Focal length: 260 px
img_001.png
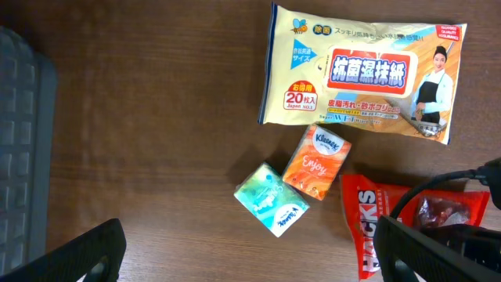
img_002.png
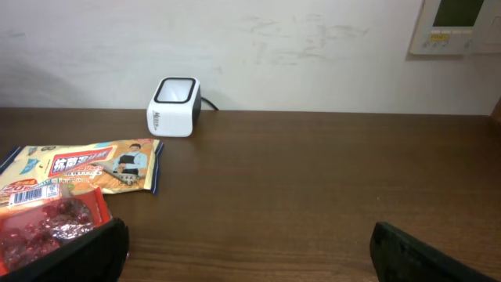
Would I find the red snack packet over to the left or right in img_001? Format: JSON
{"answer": "right"}

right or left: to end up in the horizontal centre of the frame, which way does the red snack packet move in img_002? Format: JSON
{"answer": "right"}

